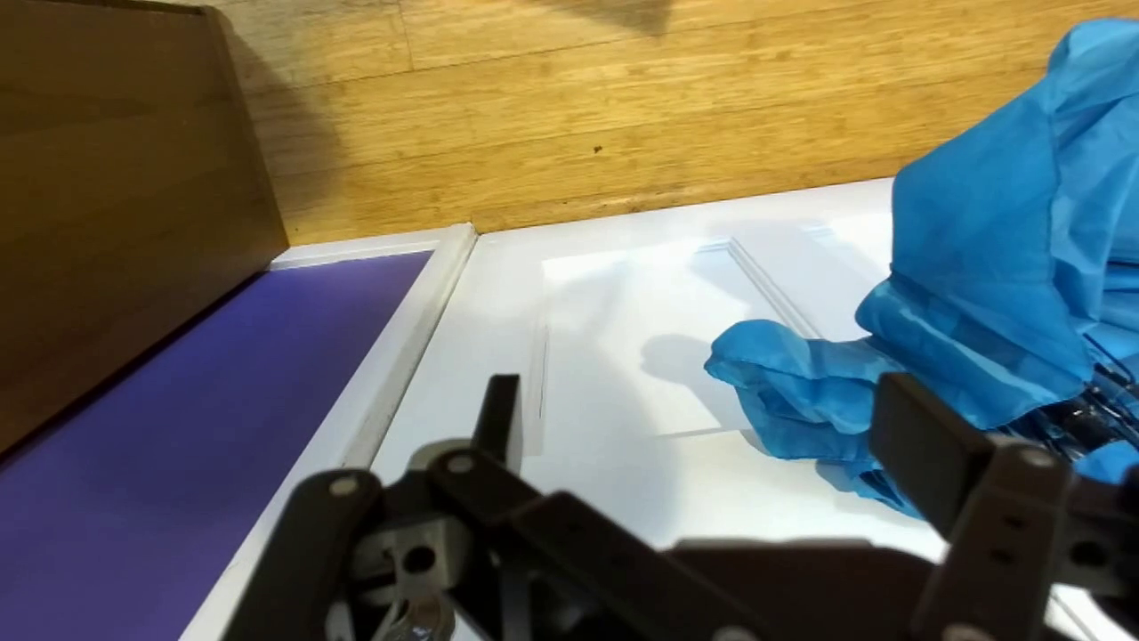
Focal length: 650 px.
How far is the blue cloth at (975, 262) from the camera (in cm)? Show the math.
Physical size ≈ 14.3 cm
Endpoints: (901, 172), (1080, 391)
Size in pixels = √((1080 − 901)² + (391 − 172)²) = 283 px
Depth = focal length × physical size / size in pixels = 650 × 14.3 / 283 = 32.8 cm
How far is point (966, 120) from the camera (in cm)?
120.4
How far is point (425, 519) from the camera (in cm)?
11.1
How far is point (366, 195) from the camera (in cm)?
122.9
